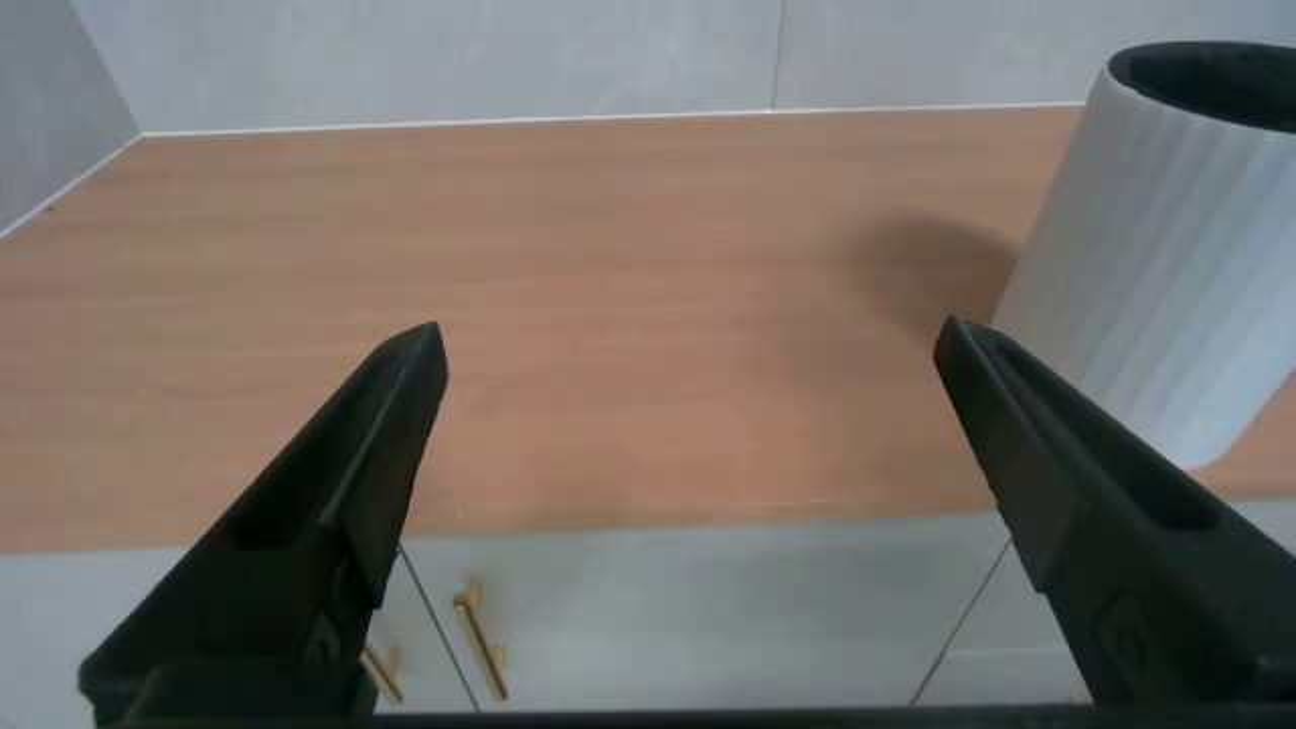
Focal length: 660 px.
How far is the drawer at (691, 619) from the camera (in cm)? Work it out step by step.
True size ≈ 38.4 cm
Opposite edges: (446, 630), (963, 608)
Size in pixels = √((963 − 446)² + (630 − 608)²) = 517 px
Depth = focal length × true size ÷ size in pixels = 660 × 38.4 ÷ 517 = 49.0 cm
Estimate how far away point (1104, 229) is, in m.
0.33
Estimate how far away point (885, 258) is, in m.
0.56
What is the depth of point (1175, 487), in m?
0.08
